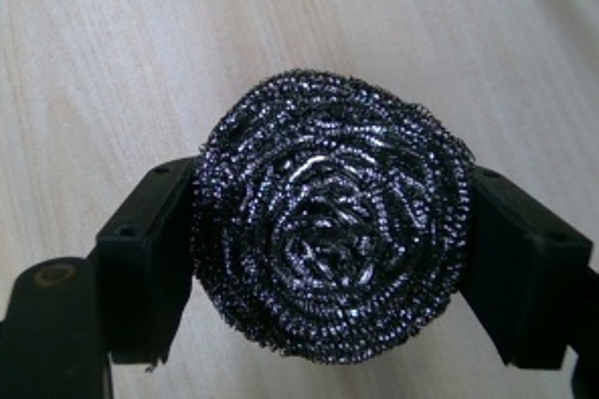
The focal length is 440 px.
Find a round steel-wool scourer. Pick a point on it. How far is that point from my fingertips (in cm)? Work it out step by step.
Where the fingertips would meet: pixel (311, 181), depth: about 11.2 cm
Round steel-wool scourer: pixel (332, 173), depth: about 6.7 cm
Forward = object depth - fingertip depth = 6.7 - 11.2 = -4.5 cm
Right of the fingertips: about 0.0 cm
Down from the fingertips: about -0.4 cm
Total distance = sqrt(forward^2 + right^2 + down^2) = sqrt((-4.5)^2 + 0.0^2 + (-0.4)^2) = 4.5 cm
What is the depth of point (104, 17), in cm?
14.2
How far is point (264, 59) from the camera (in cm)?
13.7
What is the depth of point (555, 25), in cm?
12.8
